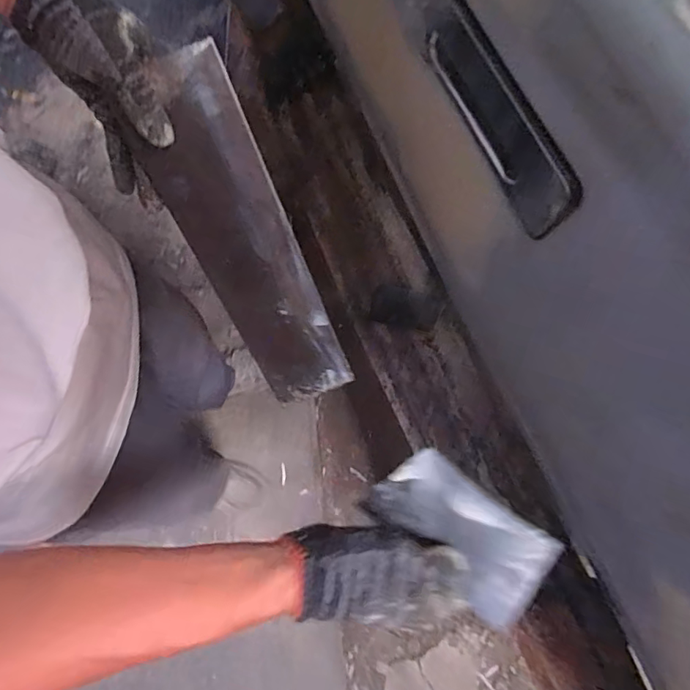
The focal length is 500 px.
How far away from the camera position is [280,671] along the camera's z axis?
3.931ft

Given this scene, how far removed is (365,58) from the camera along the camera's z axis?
1.940 ft

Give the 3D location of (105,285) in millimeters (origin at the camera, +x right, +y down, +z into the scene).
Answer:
(-227, -58, 476)

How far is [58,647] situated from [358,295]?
2.242 ft

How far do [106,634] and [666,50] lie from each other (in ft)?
1.36

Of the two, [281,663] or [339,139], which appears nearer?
[339,139]

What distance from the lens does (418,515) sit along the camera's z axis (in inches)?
15.38

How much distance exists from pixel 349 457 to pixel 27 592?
996 mm

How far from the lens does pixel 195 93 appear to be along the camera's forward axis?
366 millimetres

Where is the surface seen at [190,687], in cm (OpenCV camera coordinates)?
(-36.0, 79.1, 121.1)

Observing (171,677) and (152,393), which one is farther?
(171,677)

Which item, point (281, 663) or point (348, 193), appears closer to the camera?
point (348, 193)

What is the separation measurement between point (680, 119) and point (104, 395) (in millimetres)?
499

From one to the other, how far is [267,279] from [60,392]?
197 millimetres

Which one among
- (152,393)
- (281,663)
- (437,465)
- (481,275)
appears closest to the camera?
(437,465)

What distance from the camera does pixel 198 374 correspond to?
920 millimetres

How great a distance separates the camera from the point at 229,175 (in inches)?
16.12

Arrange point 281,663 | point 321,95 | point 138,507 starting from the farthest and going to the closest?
point 281,663 → point 321,95 → point 138,507

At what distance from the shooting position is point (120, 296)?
1.639 ft

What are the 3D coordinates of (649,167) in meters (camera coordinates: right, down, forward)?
(0.140, -0.082, 0.227)

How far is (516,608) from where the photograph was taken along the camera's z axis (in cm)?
35.3

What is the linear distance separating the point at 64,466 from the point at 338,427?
889 millimetres

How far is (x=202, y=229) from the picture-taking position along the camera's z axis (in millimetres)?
433
